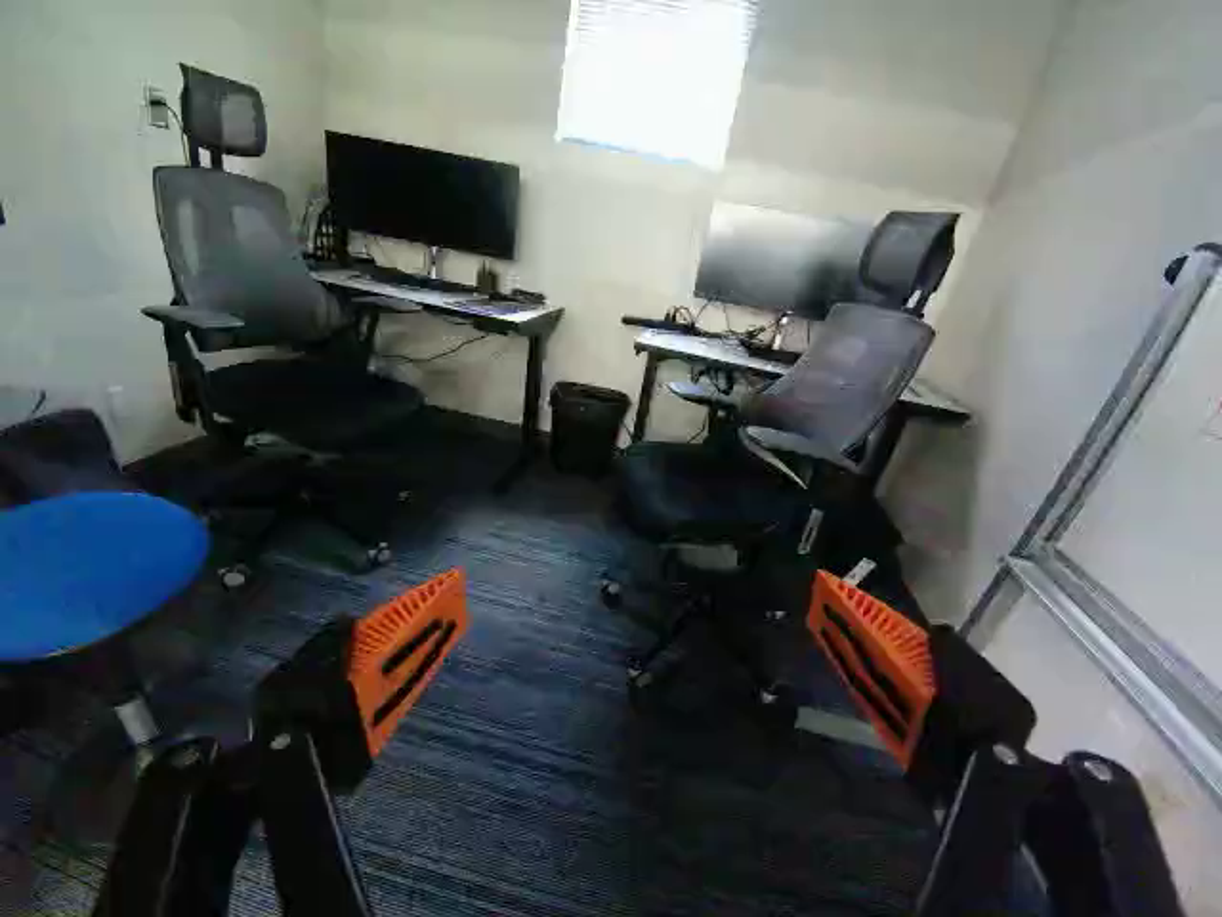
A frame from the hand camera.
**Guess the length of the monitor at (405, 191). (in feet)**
2.6 ft.

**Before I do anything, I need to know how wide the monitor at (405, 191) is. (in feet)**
1.2 ft.

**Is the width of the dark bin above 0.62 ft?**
Yes.

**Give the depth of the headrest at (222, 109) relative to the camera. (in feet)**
3.7 ft.

